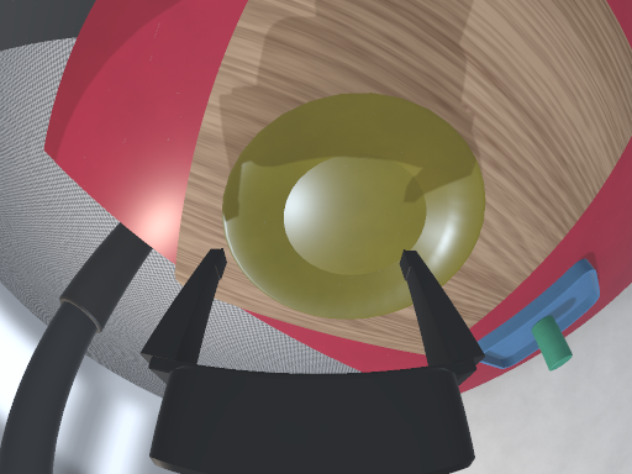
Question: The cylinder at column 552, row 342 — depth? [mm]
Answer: Around 244 millimetres

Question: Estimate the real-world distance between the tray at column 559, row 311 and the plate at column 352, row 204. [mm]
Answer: Around 391 millimetres

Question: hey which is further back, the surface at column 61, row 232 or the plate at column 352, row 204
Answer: The surface at column 61, row 232

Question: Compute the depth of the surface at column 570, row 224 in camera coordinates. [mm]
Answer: Around 182 millimetres

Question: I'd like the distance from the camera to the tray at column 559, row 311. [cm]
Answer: Around 27.2 centimetres

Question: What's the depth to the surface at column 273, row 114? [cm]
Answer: Around 14.5 centimetres

